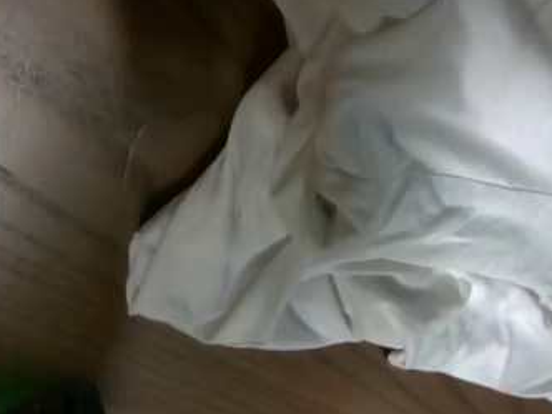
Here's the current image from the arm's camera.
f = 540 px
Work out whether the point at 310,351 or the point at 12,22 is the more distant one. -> The point at 310,351 is farther.
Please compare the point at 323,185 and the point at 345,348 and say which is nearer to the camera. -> The closer one is the point at 323,185.
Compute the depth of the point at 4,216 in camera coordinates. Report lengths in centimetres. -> About 19.6 centimeters from the camera.
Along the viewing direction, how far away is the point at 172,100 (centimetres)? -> 18.9 centimeters or so.
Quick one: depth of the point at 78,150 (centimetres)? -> Depth: 19.0 centimeters.
